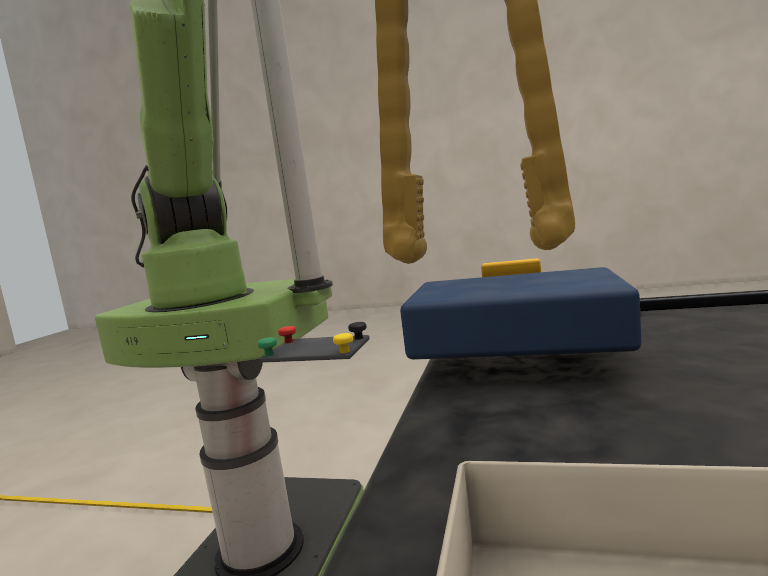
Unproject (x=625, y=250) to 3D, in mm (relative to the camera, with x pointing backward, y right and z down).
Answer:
(-4234, 2172, -337)

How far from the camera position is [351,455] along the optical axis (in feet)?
6.312

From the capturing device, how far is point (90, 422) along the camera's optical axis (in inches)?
104.98

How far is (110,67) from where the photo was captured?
17.165 feet

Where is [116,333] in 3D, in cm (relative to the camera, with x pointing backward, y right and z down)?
(-87.4, -49.6, 8.4)

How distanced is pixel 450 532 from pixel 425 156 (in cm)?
456.6

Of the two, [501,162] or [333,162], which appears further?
[333,162]

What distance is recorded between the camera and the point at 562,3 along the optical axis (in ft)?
13.159

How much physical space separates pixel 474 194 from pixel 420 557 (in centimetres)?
443.7

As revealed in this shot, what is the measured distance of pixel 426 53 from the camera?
14.310 ft

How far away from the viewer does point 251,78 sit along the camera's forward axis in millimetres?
4837

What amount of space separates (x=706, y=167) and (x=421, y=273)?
2613 mm

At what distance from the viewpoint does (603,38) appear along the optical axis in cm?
398.1

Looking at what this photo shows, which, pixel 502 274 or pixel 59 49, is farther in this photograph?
pixel 59 49

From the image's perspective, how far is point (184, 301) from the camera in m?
0.848

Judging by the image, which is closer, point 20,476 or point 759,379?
point 759,379

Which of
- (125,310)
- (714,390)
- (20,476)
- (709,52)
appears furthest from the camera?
(709,52)

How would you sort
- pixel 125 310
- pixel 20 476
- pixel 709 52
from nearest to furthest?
1. pixel 125 310
2. pixel 20 476
3. pixel 709 52

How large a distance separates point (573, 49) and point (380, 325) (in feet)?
9.529

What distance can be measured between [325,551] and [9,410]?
3083 millimetres

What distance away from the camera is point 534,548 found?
240 millimetres

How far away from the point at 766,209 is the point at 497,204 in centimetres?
217.4

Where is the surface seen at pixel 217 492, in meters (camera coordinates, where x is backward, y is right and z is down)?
(-0.963, -0.341, 0.418)
